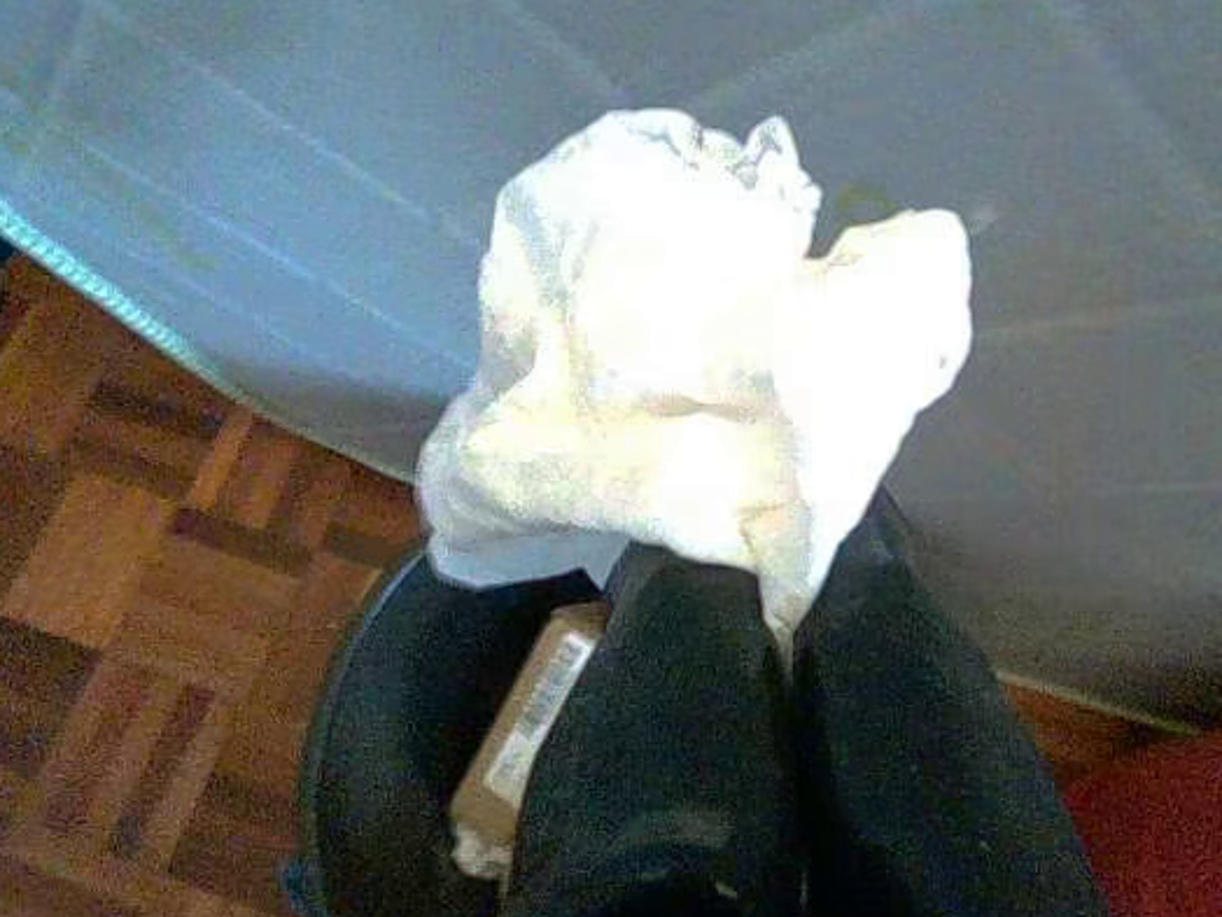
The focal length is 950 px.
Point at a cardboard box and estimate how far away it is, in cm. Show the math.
Location: (490, 794)
Opposite edges: (464, 871), (571, 607)
Size in the image = √((571 - 464)² + (871 - 607)²) = 285 px
Real size ≈ 14.4 cm
Depth = focal length × real size / size in the image = 950 × 14.4 / 285 = 48.0 cm
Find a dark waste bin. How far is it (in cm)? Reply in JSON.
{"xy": [360, 801], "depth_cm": 43.3}
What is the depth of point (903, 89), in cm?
19.1
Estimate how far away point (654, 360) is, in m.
0.090
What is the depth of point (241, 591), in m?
0.775
